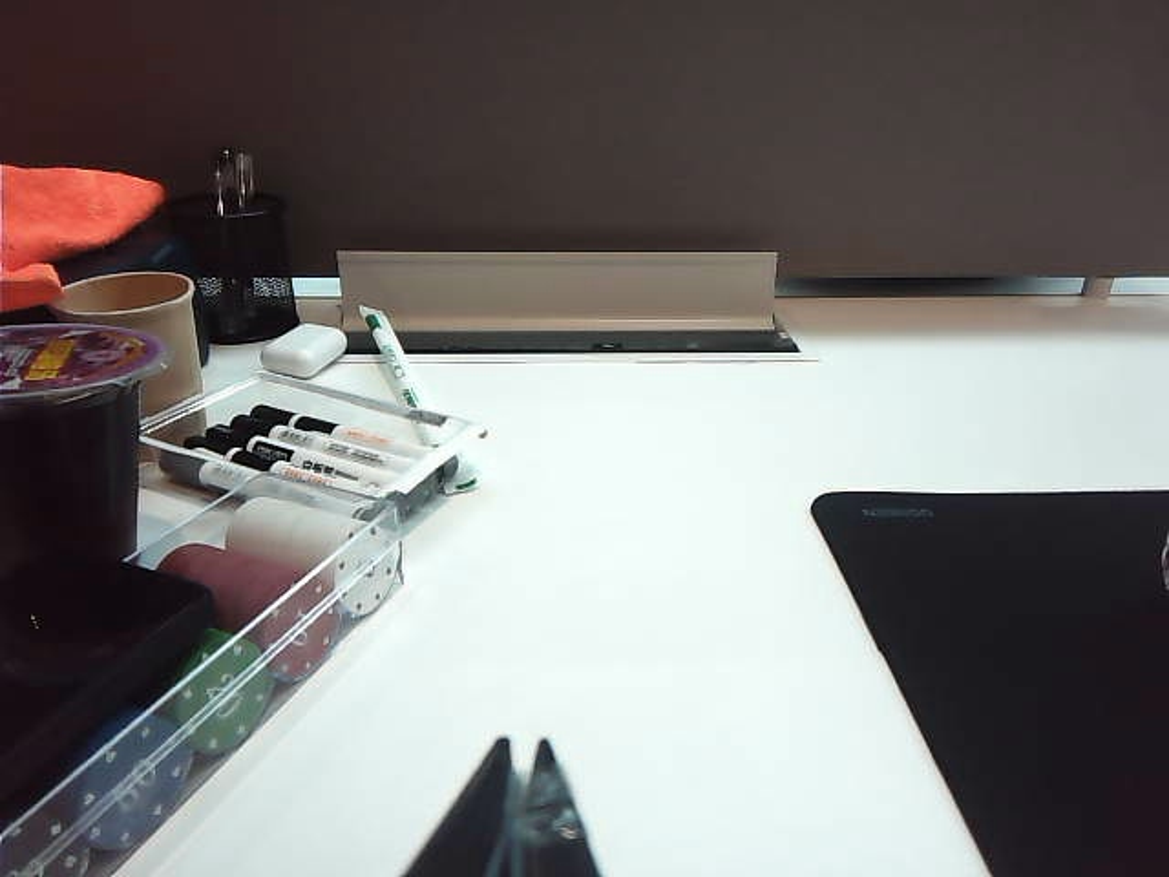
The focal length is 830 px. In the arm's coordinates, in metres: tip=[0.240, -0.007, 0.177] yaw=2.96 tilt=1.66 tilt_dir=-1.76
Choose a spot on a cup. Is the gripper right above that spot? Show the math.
Cup: at (165, 309)
Going straight down, the gripper lands: below the picture
Error right in the picture ≈ -0.226 m
Error up in the picture ≈ 0.359 m
Picture right, in the arm's axes = (cos(yaw), sin(yaw)) = (cos(2.96), sin(2.96)) = (-0.984, 0.181)
Picture up, in the arm's axes = (-sin(yaw), cos(yaw)) = (-0.181, -0.984)
Move = error right × picture right + error up × picture up = -0.226 × (-0.984, 0.181) + 0.359 × (-0.181, -0.984) = (0.157, -0.394) m
Goal = tip + move = (0.240, -0.007) + (0.157, -0.394) = (0.397, -0.401) m
Length of the move = √(0.157² + (-0.394)²) = 0.424 m
Lined up (within 0.02 m)? 0.424 ≥ 0.02, so no
